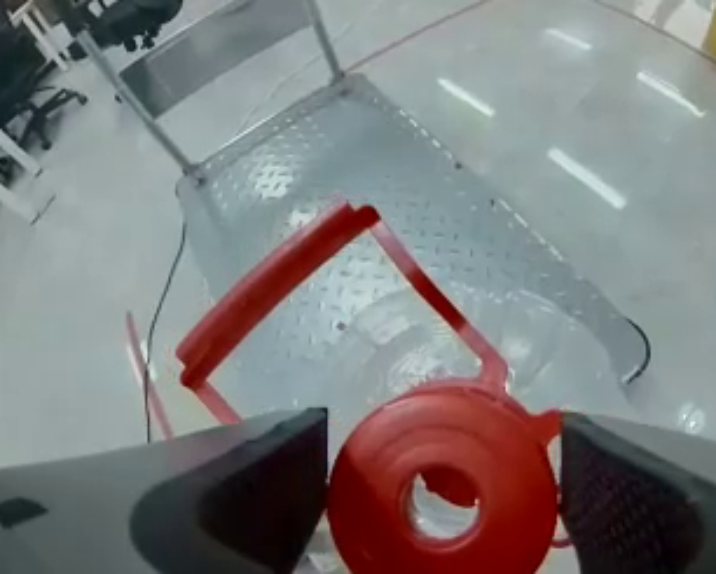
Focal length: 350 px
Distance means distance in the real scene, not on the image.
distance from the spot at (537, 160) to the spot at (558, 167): 66 mm
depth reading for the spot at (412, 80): 1171 mm
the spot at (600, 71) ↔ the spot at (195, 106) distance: 1746 mm
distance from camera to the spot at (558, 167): 861 mm
